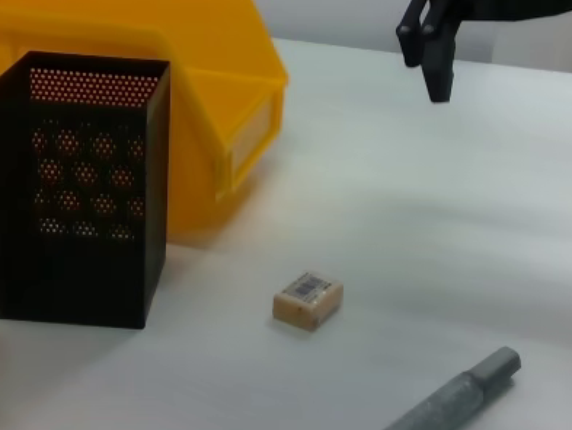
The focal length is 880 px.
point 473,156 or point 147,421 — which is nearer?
point 147,421

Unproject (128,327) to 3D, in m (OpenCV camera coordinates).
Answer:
(-0.073, 0.052, 0.411)

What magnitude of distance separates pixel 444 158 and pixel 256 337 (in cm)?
27.1

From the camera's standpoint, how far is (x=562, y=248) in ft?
1.700

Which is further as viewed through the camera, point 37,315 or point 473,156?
point 473,156

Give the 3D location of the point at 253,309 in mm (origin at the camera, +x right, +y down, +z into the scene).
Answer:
(-16, 46, 435)

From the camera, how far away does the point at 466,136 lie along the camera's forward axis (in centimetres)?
67.7

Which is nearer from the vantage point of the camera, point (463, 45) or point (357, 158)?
point (357, 158)

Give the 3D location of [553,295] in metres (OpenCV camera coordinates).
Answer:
(0.137, 0.041, 0.470)

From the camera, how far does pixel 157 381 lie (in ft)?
1.243

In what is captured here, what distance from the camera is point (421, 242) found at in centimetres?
51.4

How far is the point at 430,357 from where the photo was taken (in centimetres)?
41.0

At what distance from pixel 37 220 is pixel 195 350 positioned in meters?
0.091

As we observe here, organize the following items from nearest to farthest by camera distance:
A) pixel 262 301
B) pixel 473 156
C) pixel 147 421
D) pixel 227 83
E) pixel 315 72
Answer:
pixel 147 421 → pixel 262 301 → pixel 227 83 → pixel 473 156 → pixel 315 72

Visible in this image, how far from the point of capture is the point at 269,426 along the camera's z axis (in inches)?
14.09

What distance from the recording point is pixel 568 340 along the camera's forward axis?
43.2 cm

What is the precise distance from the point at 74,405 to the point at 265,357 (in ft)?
0.285

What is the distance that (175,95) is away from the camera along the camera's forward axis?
43.9cm

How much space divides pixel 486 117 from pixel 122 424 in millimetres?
458

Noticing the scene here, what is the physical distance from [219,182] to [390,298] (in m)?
0.109

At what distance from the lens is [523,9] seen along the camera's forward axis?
41.6 cm

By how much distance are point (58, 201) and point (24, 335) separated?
0.066 m

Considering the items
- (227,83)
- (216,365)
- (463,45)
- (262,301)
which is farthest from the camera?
(463,45)
